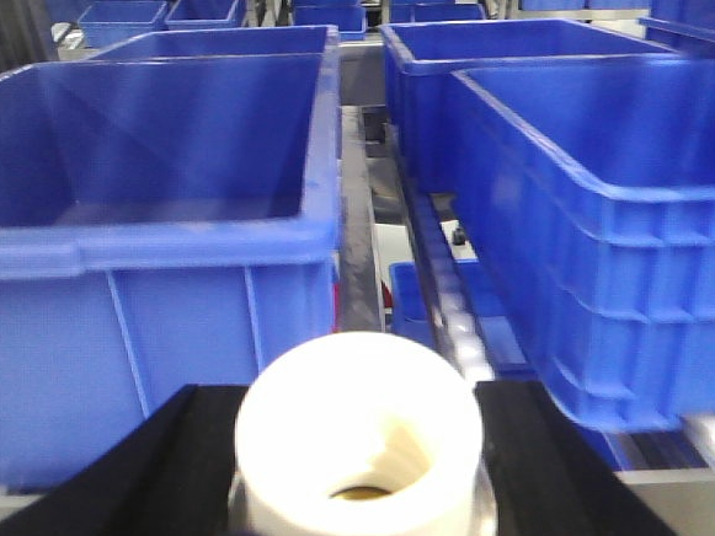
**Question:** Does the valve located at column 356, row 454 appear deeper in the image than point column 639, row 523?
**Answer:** yes

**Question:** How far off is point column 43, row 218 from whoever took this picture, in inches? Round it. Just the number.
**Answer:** 26

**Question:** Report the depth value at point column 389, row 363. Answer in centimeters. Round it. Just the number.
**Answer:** 10

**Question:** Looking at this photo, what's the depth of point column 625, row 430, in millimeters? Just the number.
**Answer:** 392

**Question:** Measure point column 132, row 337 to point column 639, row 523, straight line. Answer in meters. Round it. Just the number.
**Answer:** 0.27

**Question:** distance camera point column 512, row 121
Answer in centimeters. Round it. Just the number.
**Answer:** 47

